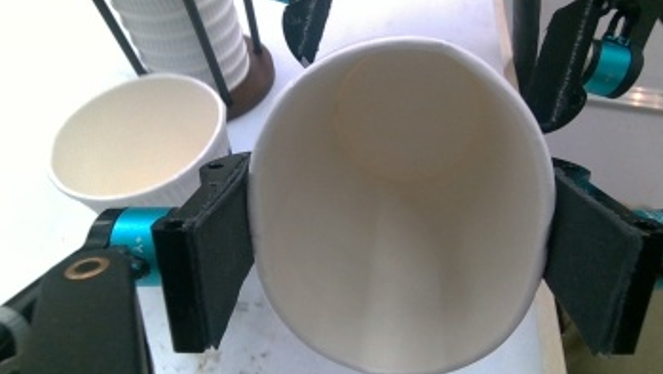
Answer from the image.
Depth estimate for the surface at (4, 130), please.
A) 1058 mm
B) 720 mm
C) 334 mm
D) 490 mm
C) 334 mm
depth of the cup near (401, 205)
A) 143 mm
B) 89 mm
A) 143 mm
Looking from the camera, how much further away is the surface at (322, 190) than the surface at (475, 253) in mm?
22 mm
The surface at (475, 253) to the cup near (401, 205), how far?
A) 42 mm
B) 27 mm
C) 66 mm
A) 42 mm
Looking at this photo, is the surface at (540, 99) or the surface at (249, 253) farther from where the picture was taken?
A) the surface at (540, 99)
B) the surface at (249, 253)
A) the surface at (540, 99)
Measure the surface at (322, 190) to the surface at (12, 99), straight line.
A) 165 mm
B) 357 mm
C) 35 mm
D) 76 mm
B) 357 mm
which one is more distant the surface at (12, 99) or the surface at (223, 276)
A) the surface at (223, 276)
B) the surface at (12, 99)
B) the surface at (12, 99)
